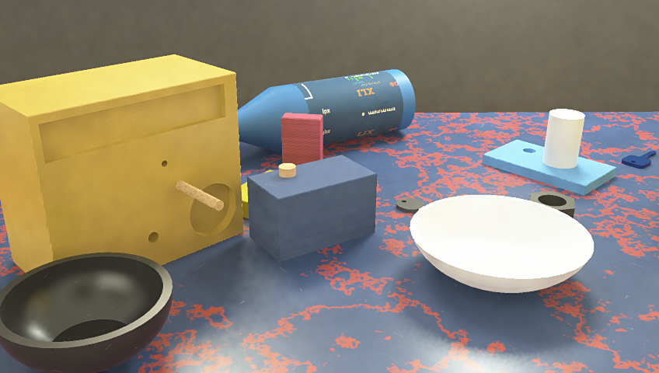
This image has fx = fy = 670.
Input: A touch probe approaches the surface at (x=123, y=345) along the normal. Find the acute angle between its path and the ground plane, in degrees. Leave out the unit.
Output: 10
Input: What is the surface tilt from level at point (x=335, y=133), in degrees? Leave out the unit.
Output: 66
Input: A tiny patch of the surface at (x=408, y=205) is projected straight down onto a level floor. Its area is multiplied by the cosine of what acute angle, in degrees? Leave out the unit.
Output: 2
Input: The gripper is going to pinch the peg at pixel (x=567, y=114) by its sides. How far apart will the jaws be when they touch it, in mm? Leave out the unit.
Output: 29
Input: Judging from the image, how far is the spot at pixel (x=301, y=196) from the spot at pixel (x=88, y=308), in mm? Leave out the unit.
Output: 147
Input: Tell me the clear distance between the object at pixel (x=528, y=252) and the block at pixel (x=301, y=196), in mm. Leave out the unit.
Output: 34
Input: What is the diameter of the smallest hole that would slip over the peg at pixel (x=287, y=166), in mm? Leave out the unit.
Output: 12
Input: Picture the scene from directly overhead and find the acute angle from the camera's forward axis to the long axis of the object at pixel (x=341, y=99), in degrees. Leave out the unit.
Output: 59
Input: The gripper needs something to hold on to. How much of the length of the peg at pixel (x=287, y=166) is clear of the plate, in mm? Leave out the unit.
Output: 6
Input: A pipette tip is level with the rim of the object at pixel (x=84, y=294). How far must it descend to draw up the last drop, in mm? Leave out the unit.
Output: 30
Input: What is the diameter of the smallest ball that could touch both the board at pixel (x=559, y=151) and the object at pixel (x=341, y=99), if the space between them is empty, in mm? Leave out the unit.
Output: 91
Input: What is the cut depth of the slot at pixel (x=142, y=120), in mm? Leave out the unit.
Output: 5
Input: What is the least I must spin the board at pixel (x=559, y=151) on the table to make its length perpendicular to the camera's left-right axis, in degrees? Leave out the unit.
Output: 45
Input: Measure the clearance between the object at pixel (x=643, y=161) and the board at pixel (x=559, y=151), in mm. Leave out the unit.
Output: 34
